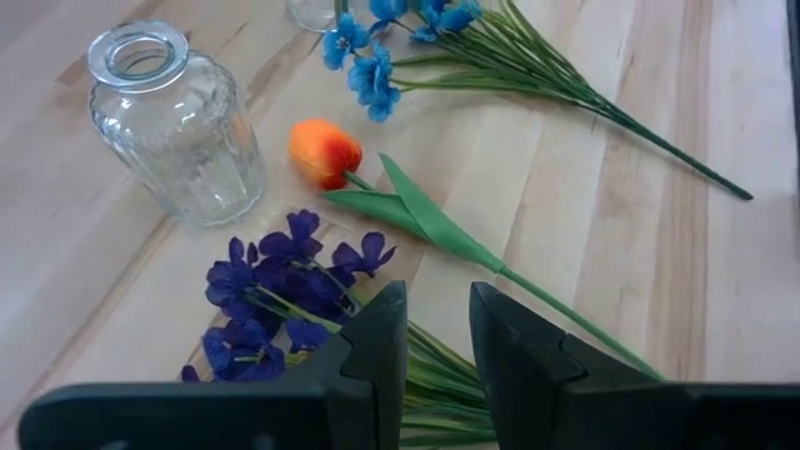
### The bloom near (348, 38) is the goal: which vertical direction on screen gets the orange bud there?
up

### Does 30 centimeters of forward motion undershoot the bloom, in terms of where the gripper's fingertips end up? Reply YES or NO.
NO.

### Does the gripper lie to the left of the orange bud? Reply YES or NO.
NO.

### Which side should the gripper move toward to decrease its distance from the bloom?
left

